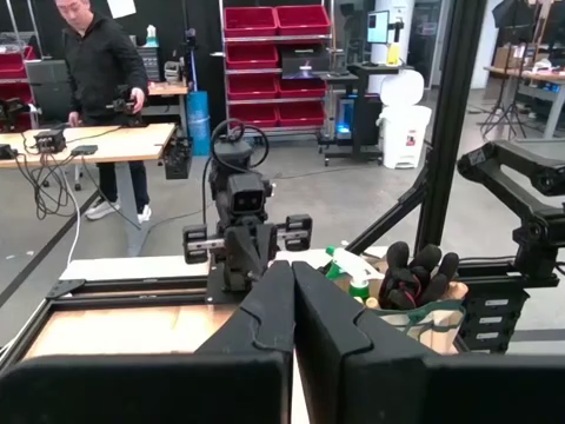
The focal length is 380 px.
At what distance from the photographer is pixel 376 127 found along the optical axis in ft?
13.231

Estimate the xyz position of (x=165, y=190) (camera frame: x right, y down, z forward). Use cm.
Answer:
(-106.8, -19.8, 339.8)

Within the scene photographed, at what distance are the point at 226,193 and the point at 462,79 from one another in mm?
400

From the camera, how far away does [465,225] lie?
9.460 ft

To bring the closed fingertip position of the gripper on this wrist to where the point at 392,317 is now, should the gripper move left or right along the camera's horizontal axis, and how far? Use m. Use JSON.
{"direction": "right", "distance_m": 0.146}

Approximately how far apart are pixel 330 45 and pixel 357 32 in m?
0.315

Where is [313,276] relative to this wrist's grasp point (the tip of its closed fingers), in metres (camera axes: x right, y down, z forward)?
(0.005, -0.004, -0.017)

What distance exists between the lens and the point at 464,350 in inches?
25.34

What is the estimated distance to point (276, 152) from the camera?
14.569 feet

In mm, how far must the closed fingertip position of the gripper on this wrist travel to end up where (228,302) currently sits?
639

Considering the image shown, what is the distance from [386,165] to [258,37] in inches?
77.64

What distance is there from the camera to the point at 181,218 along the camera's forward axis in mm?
2902

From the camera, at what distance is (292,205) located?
10.450 ft

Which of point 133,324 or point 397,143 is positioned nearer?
point 133,324

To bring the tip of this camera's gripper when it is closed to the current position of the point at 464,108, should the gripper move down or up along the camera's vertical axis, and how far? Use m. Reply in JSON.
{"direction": "up", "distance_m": 0.183}

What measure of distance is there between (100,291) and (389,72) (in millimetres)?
3717

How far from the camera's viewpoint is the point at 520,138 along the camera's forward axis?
469.4 cm

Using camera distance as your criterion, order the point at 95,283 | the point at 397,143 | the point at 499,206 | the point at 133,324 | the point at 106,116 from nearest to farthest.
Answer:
the point at 133,324 < the point at 95,283 < the point at 106,116 < the point at 499,206 < the point at 397,143

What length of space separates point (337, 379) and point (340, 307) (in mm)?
15

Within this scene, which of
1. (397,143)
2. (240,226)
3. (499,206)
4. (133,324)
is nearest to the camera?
(240,226)

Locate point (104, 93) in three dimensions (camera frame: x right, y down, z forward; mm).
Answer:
(-1067, -707, 2205)

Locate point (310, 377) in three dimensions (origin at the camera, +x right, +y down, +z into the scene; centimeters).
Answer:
(0.6, 3.5, 8.2)

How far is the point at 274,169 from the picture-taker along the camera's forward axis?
3.955 metres

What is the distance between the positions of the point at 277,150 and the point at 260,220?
4070 millimetres

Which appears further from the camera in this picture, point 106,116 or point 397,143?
point 397,143

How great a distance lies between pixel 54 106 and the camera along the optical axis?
2305mm

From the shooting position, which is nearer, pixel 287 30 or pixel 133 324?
pixel 133 324
